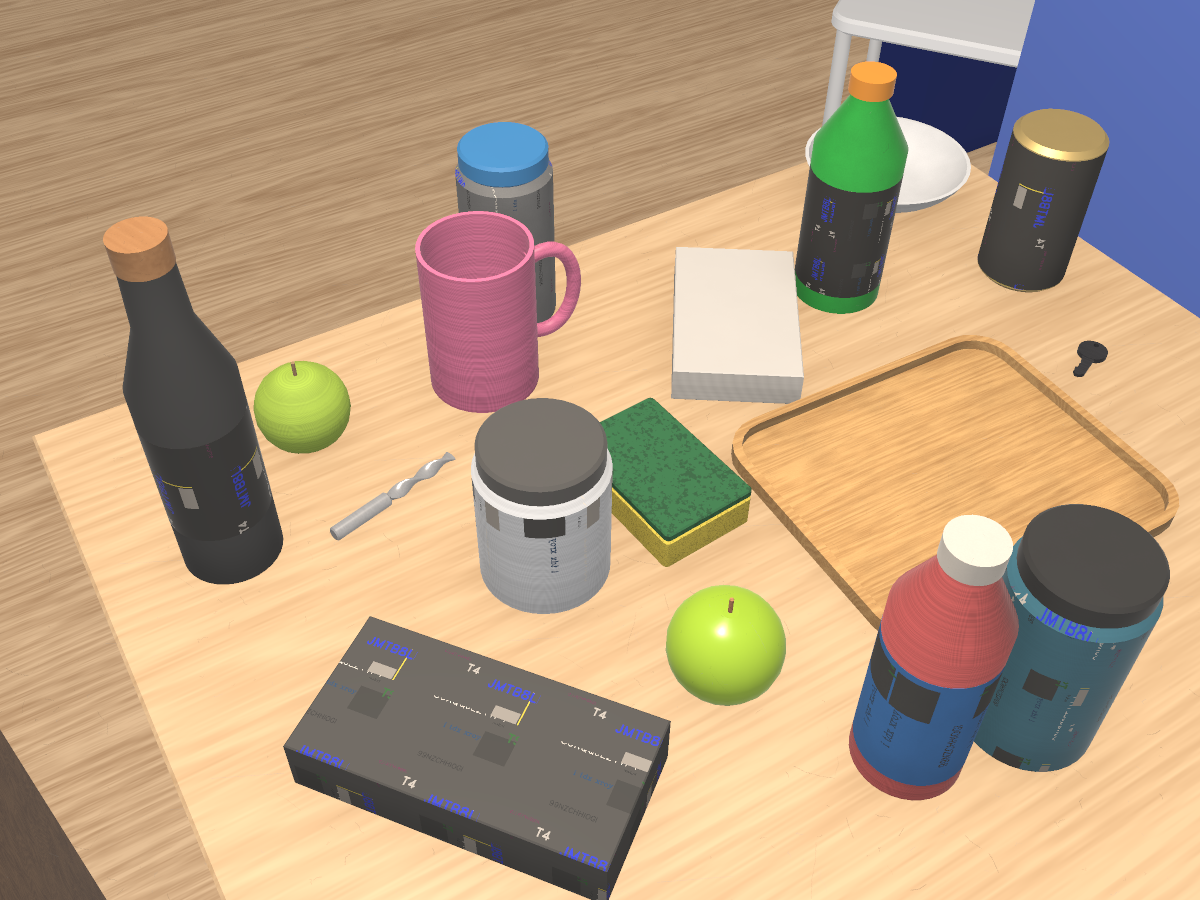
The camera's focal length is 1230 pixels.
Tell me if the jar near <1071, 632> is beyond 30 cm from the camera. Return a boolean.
true
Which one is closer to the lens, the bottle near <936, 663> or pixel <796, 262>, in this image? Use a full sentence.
Measured from the camera, the closer of the bottle near <936, 663> and pixel <796, 262> is the bottle near <936, 663>.
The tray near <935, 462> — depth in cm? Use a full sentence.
In camera coordinates, the tray near <935, 462> has a depth of 80.7 cm.
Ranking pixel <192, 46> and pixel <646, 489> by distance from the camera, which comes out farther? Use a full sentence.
Comparing pixel <646, 489> and pixel <192, 46>, the more distant object is pixel <192, 46>.
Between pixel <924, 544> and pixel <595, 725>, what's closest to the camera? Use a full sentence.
Of pixel <924, 544> and pixel <595, 725>, nearest the camera position is pixel <595, 725>.
